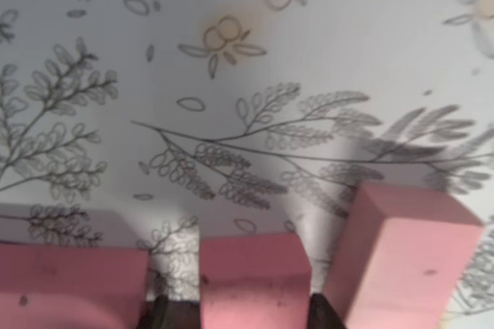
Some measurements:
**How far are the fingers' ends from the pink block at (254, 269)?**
~2.0 cm.

